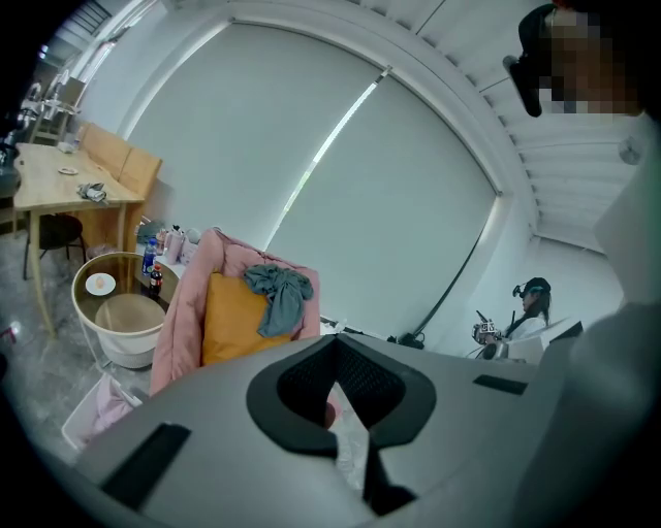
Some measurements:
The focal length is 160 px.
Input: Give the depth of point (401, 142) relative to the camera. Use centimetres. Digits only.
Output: 95.5
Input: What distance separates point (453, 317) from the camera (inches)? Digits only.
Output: 51.4
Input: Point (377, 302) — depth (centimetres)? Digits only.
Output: 132.8
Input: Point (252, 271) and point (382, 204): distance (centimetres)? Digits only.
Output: 94.9
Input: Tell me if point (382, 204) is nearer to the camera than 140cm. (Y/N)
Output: Y.
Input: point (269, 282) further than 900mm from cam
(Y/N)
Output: N.
